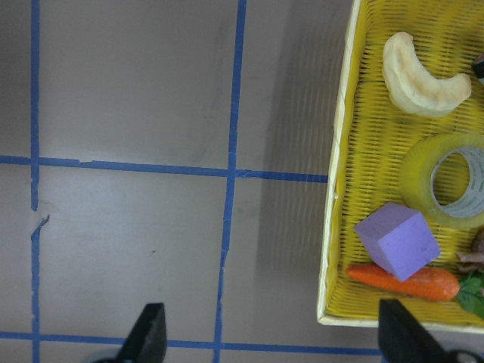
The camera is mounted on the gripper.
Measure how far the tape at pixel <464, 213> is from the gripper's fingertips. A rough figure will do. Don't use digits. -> Three hundred fifty-three millimetres.
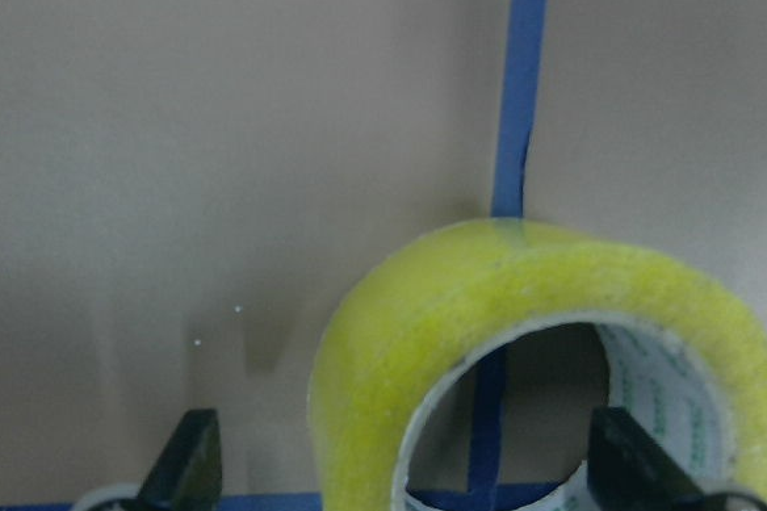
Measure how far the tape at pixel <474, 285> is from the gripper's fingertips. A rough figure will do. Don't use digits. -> Fifty-three millimetres.
